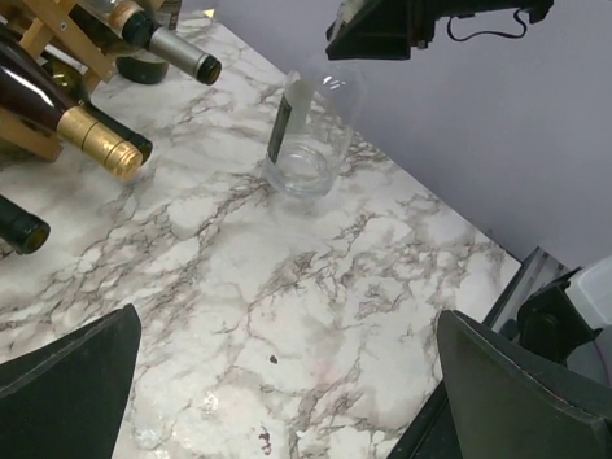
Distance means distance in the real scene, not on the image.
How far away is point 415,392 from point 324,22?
25.24 inches

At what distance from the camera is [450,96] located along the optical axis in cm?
80.7

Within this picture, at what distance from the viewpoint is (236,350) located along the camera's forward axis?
1.583 feet

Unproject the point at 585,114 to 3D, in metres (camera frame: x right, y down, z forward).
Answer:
(0.387, -0.159, 0.704)

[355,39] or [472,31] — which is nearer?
[355,39]

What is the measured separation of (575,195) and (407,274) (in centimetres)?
30.2

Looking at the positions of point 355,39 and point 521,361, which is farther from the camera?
point 355,39

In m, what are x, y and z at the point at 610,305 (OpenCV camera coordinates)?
(0.286, 0.071, 0.468)

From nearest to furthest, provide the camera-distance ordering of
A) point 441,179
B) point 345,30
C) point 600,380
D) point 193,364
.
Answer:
1. point 193,364
2. point 345,30
3. point 600,380
4. point 441,179

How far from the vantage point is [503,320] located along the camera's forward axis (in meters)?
0.67

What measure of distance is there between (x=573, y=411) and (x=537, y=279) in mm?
758

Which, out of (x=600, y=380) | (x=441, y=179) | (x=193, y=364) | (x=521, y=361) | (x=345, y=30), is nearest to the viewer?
(x=521, y=361)

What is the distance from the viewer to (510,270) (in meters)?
0.76

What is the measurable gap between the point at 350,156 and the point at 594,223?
0.38 m

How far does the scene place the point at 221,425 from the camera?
0.42 meters

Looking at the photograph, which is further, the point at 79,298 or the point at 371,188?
the point at 371,188

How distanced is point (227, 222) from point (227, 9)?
57.9 cm

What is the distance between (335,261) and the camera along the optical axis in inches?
24.60

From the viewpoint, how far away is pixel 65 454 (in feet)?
0.34

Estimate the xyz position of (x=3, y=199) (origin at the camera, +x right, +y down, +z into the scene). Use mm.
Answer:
(-234, -23, 393)

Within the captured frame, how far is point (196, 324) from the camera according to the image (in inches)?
19.11

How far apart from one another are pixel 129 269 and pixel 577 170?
2.066 feet

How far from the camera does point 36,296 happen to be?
44.5 centimetres
